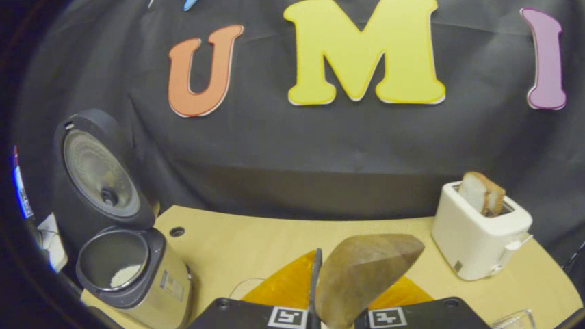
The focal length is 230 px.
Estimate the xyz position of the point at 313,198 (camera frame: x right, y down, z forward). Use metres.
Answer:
(0.054, 0.101, 0.598)

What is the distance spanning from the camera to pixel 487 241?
9.24 inches

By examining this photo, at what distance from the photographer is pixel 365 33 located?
1.301ft

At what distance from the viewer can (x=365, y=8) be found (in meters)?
0.371

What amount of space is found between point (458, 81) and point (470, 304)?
1.677 ft

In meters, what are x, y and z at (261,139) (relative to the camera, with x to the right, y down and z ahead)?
(-0.083, -0.075, 0.584)

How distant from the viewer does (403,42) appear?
0.370 meters

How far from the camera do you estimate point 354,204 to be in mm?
566

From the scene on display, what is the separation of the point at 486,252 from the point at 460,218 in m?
0.102

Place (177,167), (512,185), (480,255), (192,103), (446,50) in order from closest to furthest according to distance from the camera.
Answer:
(480,255), (446,50), (512,185), (192,103), (177,167)

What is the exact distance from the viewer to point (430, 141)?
16.64 inches

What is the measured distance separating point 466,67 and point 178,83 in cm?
80.4

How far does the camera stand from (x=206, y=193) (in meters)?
0.753

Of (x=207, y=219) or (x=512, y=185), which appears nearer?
(x=512, y=185)

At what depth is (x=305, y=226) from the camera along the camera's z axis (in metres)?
0.592

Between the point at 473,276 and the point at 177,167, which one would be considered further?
the point at 177,167

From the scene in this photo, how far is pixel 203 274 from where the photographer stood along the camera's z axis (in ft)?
1.399

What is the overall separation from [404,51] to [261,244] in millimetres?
605

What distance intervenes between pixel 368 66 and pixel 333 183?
327 mm

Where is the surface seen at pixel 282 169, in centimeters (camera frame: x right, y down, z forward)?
(-2.7, 1.5, 58.8)

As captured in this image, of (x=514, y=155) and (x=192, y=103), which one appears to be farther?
(x=192, y=103)

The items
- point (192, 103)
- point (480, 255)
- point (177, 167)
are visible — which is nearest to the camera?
point (480, 255)

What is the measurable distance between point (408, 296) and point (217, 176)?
2.237 ft
